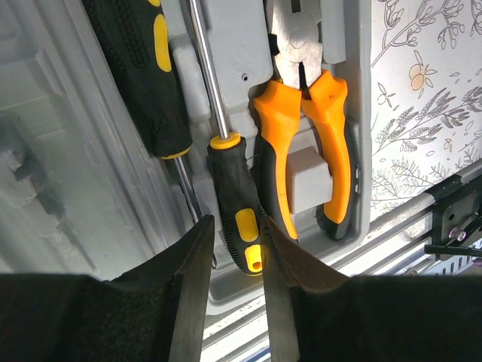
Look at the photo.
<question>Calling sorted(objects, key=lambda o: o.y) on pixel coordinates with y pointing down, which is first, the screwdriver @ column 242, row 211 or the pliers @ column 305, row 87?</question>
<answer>the pliers</answer>
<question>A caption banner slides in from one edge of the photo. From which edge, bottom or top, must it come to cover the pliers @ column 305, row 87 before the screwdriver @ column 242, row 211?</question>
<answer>top</answer>
